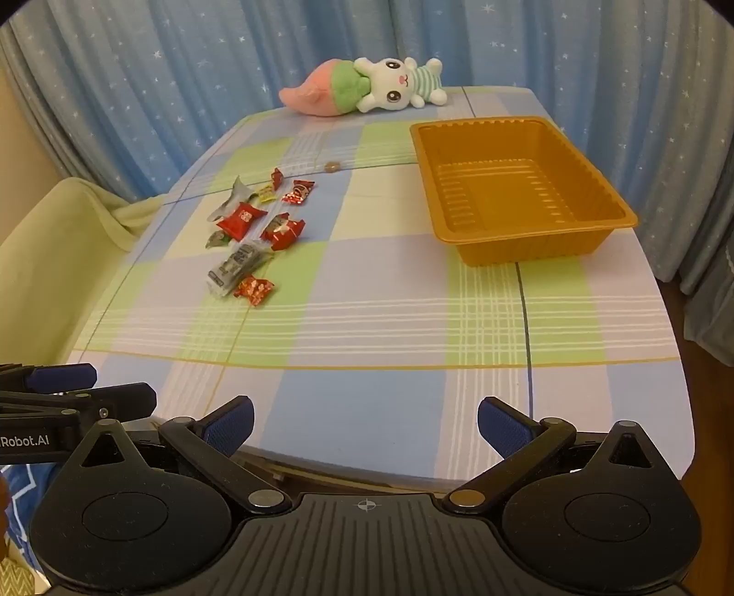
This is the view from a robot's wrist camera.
1. What's the as-the-crow-flies distance from the point at (487, 226) to the orange tray @ (518, 193)?
A) 24.5 centimeters B) 8.8 centimeters C) 14.7 centimeters
B
2. Could you estimate how far the orange tray @ (518, 193) is from the camera?
A) 22.9 centimeters B) 40.5 centimeters
B
3. Depth reading at the point at (424, 95)?
A) 61.1 centimeters B) 39.9 centimeters
A
4. i need the depth for the point at (432, 253)
A) 8.7 centimeters B) 17.9 centimeters C) 36.9 centimeters D) 4.2 centimeters
C
5. Can you tell how far the point at (487, 226) is from the camera?
A) 37.7 centimeters B) 15.4 centimeters C) 9.8 centimeters D) 24.1 centimeters
A
6. Is it the case that the point at (314, 113) is closer to the camera than the point at (442, 390)?
A) Yes B) No
B
